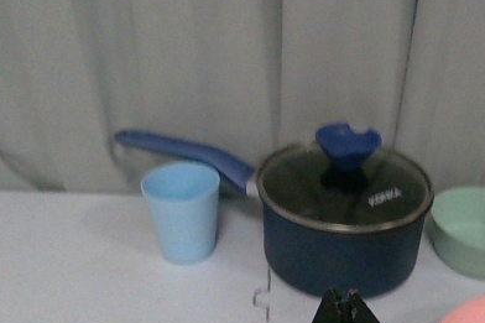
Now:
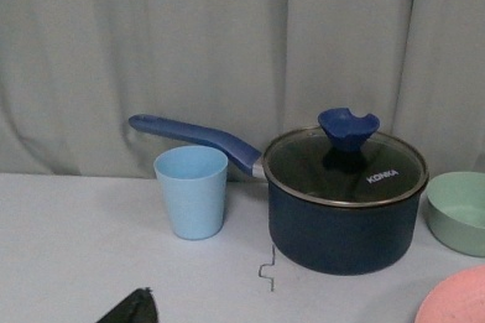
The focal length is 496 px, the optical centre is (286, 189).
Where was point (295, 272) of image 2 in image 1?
[292, 300]
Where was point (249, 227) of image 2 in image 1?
[243, 248]
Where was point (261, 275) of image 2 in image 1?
[256, 303]
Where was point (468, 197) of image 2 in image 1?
[474, 214]
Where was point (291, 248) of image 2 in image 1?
[288, 273]
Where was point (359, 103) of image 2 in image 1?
[359, 114]
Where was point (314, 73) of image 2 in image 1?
[312, 85]
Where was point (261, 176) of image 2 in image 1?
[255, 196]
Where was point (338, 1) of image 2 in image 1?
[336, 9]
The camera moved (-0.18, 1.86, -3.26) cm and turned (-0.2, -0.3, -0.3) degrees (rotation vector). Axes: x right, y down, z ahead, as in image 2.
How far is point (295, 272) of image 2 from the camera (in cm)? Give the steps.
In image 1: (292, 300)
Lens distortion: small
Corrected for the turn = (292, 300) rotated by (0.2, 0.3, 0.3) degrees = (294, 298)
Parallax in y = 298 − 272 = 26 px
Pixels from centre = 298 − 189 = 109 px
Depth = (focal length × move down − pixels from centre × move ahead) / parallax = (496 × 1.86 − 109 × (-3.26)) / 26 = (922.56 − (-355.34)) / 26 = 1277.9 / 26 = 49.2 cm
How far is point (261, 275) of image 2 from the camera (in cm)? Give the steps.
In image 1: (256, 303)
Lens distortion: small
Corrected for the turn = (256, 303) rotated by (0.2, 0.3, 0.3) degrees = (258, 301)
Parallax in y = 301 − 275 = 26 px
Pixels from centre = 301 − 189 = 112 px
Depth = (focal length × move down − pixels from centre × move ahead) / parallax = (496 × 1.86 − 112 × (-3.26)) / 26 = (922.56 − (-365.12)) / 26 = 1287.68 / 26 = 49.5 cm
